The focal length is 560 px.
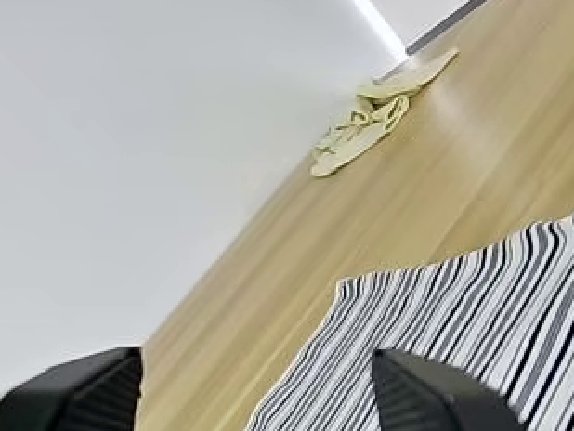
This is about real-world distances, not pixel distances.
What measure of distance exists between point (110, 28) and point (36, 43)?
10.3cm

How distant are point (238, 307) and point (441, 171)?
0.255 meters

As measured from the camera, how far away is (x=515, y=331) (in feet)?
0.912

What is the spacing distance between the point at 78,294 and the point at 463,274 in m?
0.532

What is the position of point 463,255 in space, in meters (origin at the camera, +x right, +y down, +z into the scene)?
(0.114, 0.027, 0.372)

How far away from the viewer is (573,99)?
0.437 metres

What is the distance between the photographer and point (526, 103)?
1.608 ft

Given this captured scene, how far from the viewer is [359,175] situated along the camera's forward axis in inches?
26.45

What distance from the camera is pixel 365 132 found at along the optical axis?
78.9 cm

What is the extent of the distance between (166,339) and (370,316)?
0.391 m

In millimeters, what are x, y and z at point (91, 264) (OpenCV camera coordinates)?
(-260, 65, 731)

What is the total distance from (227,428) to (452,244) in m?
0.218

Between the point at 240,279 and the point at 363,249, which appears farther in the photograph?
the point at 240,279

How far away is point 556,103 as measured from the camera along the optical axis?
1.482ft

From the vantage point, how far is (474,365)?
0.281 metres

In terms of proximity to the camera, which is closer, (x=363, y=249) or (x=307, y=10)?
(x=363, y=249)

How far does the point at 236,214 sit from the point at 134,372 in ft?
2.478

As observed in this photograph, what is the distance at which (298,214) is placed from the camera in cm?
72.8

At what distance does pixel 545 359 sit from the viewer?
25.0 cm

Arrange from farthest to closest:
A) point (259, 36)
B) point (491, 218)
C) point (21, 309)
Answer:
point (259, 36)
point (21, 309)
point (491, 218)

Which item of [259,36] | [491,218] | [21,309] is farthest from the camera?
[259,36]

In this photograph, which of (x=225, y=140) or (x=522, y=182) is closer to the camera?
(x=522, y=182)

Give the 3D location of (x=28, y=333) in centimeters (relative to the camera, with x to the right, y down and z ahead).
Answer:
(-32.6, 14.8, 67.6)
